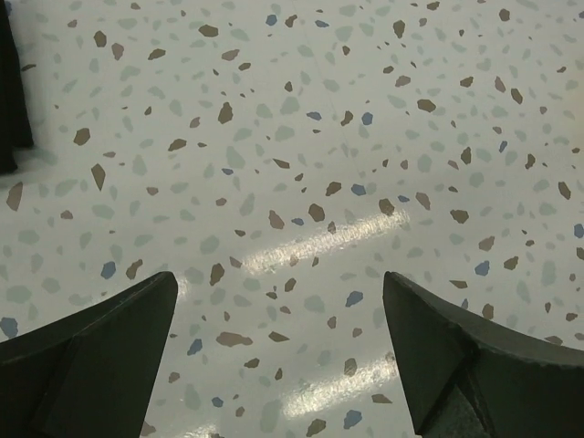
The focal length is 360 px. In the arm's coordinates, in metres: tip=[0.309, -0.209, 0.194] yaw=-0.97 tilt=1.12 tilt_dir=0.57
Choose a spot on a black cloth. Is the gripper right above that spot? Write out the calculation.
Black cloth: pixel (15, 125)
Going straight down, the gripper lands at: (271, 303)
Offset right in the picture ≈ -0.244 m
Offset up in the picture ≈ 0.159 m
Picture right, in the arm's axes = (cos(yaw), sin(yaw)) = (cos(-0.97), sin(-0.97)) = (0.565, -0.825)
Picture up, in the arm's axes = (-sin(yaw), cos(yaw)) = (0.825, 0.565)
Move = offset right × picture right + offset up × picture up = -0.244 × (0.565, -0.825) + 0.159 × (0.825, 0.565) = (-0.007, 0.291) m
New position = tip + move = (0.309, -0.209) + (-0.007, 0.291) = (0.302, 0.082) m
Length of the move = √((-0.007)² + 0.291²) = 0.291 m
Lined up (within 0.02 m)? 0.291 ≥ 0.02, so no
